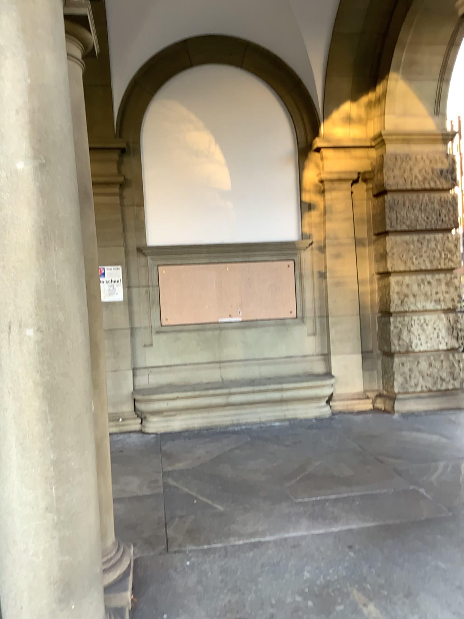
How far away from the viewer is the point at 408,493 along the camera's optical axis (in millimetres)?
3811

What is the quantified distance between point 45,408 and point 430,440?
4093mm

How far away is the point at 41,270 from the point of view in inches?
77.0

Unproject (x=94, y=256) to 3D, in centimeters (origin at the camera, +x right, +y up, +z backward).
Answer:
(-75, 26, -281)

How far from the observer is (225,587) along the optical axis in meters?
2.76

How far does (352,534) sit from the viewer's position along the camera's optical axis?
3250 mm

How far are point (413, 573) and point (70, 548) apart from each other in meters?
1.87

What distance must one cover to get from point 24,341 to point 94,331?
710 millimetres

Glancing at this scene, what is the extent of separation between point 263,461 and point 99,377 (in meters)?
2.37

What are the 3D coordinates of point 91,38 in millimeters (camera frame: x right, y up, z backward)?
(-775, 1469, -2848)

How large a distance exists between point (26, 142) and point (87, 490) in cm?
141

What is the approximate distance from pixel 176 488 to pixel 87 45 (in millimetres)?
3208

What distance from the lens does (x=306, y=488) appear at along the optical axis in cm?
398

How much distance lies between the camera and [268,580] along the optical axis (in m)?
2.81

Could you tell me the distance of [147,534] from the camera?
3.37 metres

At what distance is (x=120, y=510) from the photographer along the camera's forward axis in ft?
12.3

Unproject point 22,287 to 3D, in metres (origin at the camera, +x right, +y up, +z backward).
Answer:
(-0.81, 0.06, -1.98)

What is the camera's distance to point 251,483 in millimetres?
4137
